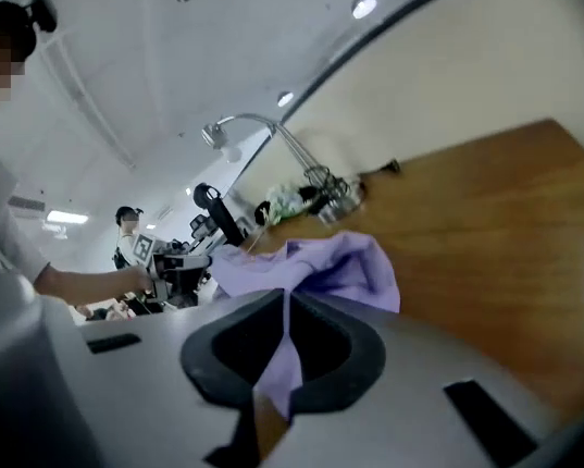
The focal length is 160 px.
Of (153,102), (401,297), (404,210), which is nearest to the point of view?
(401,297)

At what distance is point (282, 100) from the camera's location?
3.786 meters

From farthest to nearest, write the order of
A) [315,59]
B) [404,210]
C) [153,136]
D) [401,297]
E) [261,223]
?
[315,59] → [153,136] → [261,223] → [404,210] → [401,297]

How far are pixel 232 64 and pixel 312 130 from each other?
12.710 ft

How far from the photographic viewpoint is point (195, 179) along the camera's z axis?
4285 mm

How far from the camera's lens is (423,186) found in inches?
8.72

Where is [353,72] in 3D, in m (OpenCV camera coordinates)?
(0.127, -0.313, 0.220)

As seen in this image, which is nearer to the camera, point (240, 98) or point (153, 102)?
point (153, 102)

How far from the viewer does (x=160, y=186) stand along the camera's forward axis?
3656mm

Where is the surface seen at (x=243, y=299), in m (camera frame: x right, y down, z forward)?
(-0.029, 0.040, 0.094)

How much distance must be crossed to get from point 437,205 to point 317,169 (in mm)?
241

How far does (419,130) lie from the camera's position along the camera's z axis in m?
0.236

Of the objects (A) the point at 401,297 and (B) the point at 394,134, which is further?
(B) the point at 394,134

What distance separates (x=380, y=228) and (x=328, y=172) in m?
0.179

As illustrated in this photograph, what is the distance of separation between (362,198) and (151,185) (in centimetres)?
509.0

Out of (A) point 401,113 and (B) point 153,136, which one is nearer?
(A) point 401,113

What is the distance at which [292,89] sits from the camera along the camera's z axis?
410.3 centimetres

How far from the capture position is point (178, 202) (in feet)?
14.102

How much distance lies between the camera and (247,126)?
425.1cm

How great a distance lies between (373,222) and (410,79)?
27.0cm

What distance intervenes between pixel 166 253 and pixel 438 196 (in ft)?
1.712

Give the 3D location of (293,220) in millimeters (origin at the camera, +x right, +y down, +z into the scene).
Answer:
(4, -44, 529)

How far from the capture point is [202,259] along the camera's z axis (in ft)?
1.087
